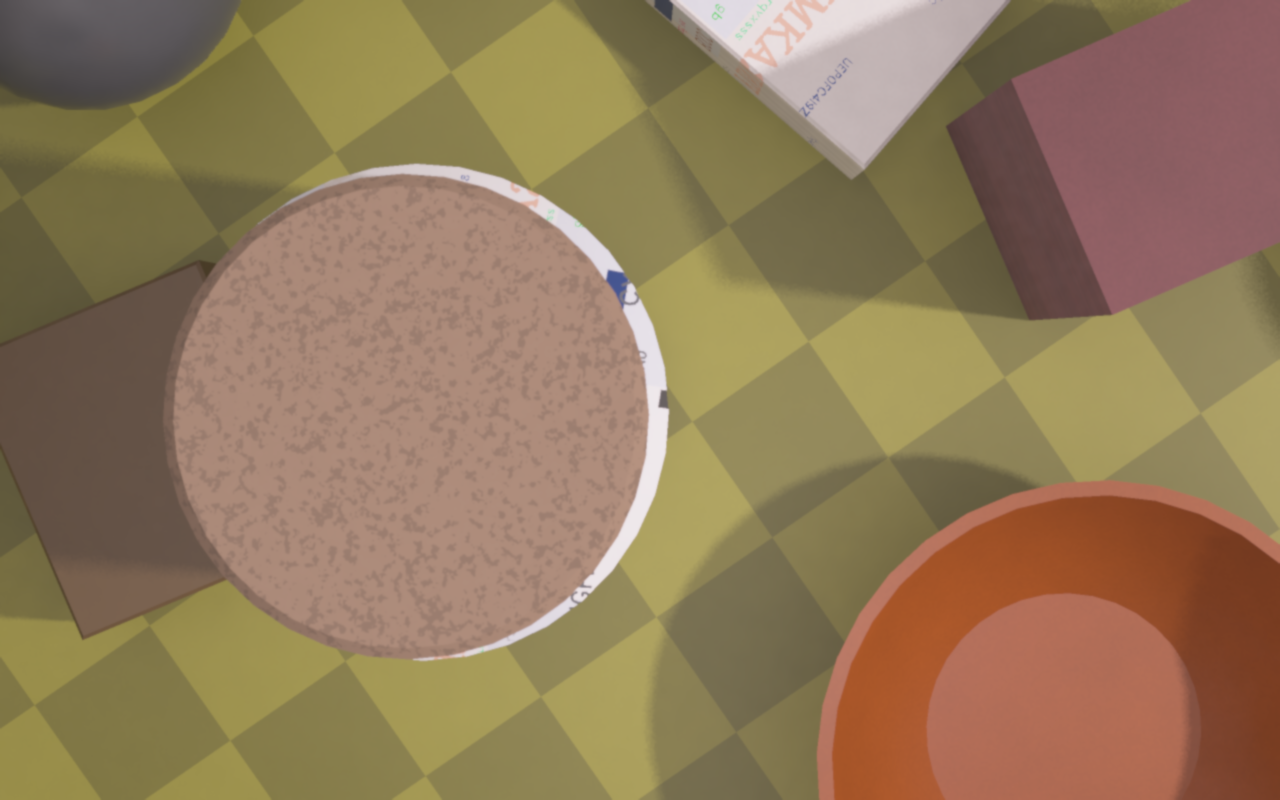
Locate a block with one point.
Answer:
(1133, 159)

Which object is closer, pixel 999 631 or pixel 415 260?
pixel 415 260

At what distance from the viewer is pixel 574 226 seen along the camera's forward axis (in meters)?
0.298

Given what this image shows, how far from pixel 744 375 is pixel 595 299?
0.135 metres

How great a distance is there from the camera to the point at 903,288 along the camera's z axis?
0.410 meters

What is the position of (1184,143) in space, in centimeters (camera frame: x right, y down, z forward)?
(9.7, -4.6, 33.7)

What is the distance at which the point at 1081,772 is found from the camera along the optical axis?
40.8cm

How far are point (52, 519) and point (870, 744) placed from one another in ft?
0.576

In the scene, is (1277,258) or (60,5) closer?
(60,5)

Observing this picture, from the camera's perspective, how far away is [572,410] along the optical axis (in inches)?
11.00

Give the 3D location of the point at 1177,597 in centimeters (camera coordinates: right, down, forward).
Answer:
(11.4, 4.2, 40.1)

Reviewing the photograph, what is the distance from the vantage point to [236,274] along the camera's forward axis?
0.915 feet

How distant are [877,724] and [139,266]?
186 millimetres

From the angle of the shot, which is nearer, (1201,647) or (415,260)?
(415,260)

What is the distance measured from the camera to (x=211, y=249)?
409mm

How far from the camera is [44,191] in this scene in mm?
409

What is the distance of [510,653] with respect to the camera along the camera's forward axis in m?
0.412
